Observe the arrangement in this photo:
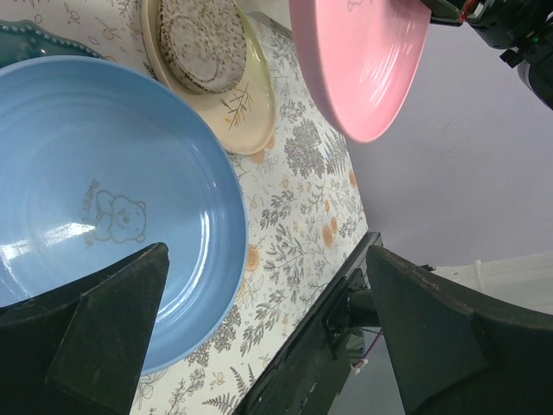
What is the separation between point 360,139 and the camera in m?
0.211

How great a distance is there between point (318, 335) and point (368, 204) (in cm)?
41.6

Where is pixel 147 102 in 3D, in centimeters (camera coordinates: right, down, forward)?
(-9.1, -8.1, 25.2)

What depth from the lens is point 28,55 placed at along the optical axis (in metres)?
0.197

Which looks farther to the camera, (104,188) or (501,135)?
(501,135)

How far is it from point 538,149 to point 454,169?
144 mm

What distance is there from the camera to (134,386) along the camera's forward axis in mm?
115

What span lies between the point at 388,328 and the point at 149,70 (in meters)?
0.288

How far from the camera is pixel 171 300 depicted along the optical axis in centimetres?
24.1

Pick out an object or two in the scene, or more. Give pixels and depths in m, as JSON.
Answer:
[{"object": "speckled grey plate", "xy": [203, 39], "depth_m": 0.351}]

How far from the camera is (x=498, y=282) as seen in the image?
0.434m

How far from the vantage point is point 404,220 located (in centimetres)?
78.3

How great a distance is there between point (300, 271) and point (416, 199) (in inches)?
16.52

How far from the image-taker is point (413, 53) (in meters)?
0.270

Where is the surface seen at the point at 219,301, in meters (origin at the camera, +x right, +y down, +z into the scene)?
(-0.038, 0.068, 0.255)

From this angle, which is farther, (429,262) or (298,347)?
(429,262)

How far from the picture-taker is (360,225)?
0.725m

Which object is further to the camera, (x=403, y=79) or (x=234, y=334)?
(x=234, y=334)
